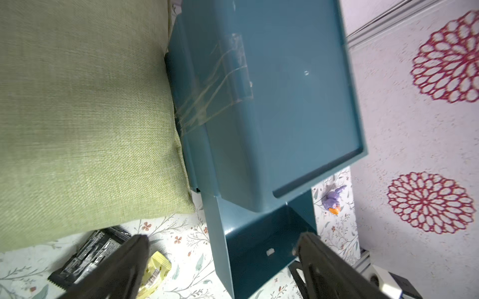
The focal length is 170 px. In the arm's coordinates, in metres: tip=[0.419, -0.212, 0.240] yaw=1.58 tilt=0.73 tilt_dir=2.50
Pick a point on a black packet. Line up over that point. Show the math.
Black packet: at (107, 239)
Where the gripper would land: (174, 197)
Offset right in the picture ~ -0.082 m
Offset up in the picture ~ -0.062 m
Picture right, in the arm's axes = (cos(yaw), sin(yaw)) = (cos(1.58), sin(1.58)) = (-0.009, 1.000)
Picture up, in the arm's axes = (-sin(yaw), cos(yaw)) = (-1.000, -0.009)
Move = offset right * picture right + offset up * picture up = -0.082 * (-0.009, 1.000) + (-0.062) * (-1.000, -0.009) = (0.063, -0.081) m
Target = tip + move = (0.419, -0.212) + (0.063, -0.081) = (0.482, -0.293) m
Distance to move = sqrt(0.063**2 + (-0.081)**2) = 0.103 m
Lined up before the move (within 0.02 m)? 0.103 >= 0.02, so no
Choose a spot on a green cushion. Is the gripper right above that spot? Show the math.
Green cushion: at (92, 165)
Where the gripper would land: (174, 197)
Offset right in the picture ~ -0.085 m
Offset up in the picture ~ 0.042 m
Picture right, in the arm's axes = (cos(yaw), sin(yaw)) = (cos(1.58), sin(1.58)) = (-0.009, 1.000)
Picture up, in the arm's axes = (-sin(yaw), cos(yaw)) = (-1.000, -0.009)
Move = offset right * picture right + offset up * picture up = -0.085 * (-0.009, 1.000) + 0.042 * (-1.000, -0.009) = (-0.041, -0.085) m
Target = tip + move = (0.419, -0.212) + (-0.041, -0.085) = (0.378, -0.297) m
Distance to move = sqrt((-0.041)**2 + (-0.085)**2) = 0.094 m
Lined up (within 0.02 m)? 0.094 >= 0.02, so no
